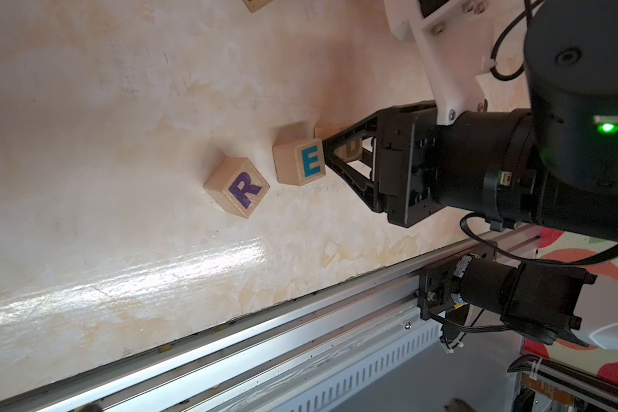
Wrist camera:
**The light-wood letter block at pixel (299, 156): how wide, in cm? No need to be exact.**
4 cm

**distance from camera to the light-wood letter block at pixel (299, 156), in cm? No need to be exact.**
25 cm

